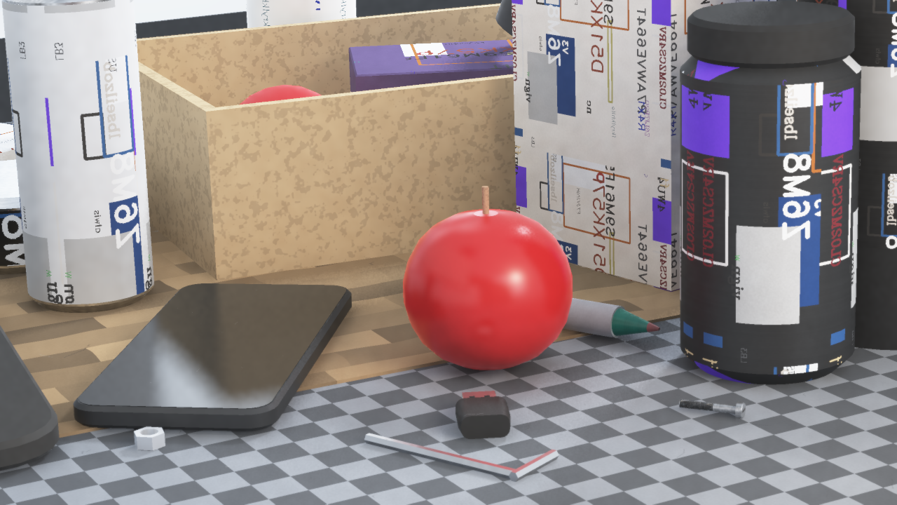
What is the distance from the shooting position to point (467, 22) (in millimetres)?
1121

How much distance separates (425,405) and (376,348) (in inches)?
2.55

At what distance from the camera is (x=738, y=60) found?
2.332ft

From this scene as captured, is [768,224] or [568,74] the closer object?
[768,224]

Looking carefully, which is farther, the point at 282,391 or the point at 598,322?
the point at 598,322

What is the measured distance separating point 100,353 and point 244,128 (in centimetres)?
13.2

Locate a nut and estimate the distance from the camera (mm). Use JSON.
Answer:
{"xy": [149, 438], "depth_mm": 696}

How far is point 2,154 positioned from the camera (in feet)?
3.36

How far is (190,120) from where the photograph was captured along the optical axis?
89.4 cm

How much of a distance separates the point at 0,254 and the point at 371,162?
169mm

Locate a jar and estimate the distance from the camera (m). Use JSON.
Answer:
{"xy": [769, 191], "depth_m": 0.717}

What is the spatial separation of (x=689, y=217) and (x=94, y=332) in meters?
0.25

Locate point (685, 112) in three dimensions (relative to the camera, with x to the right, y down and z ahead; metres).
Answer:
(0.085, -0.050, 0.735)

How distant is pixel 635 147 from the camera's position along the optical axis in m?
0.85

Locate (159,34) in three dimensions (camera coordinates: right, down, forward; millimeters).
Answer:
(-764, -575, 5401)

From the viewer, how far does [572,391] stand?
29.21 inches

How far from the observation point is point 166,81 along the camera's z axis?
93.9 cm

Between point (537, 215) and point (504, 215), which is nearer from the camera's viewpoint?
point (504, 215)

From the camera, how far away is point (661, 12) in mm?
824
